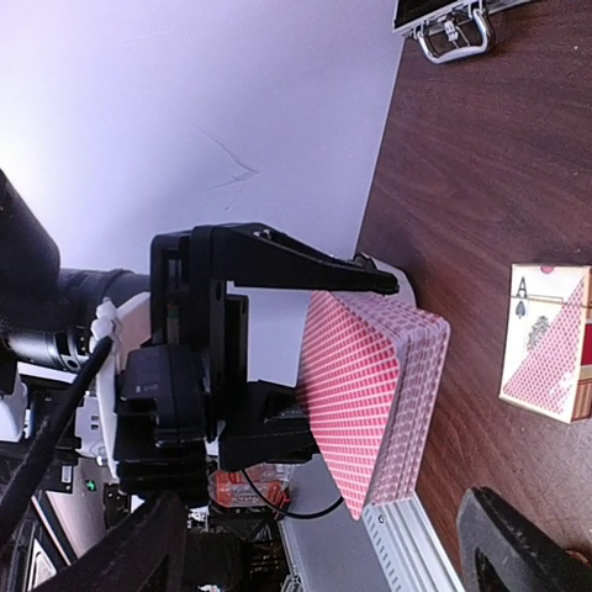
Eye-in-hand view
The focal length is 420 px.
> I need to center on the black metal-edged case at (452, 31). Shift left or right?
right
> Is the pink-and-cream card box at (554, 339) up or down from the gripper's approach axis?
down
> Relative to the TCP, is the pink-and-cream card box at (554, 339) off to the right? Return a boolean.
True
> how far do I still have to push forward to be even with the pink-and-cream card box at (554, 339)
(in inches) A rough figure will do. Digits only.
5
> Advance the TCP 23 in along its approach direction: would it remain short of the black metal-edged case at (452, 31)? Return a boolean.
False
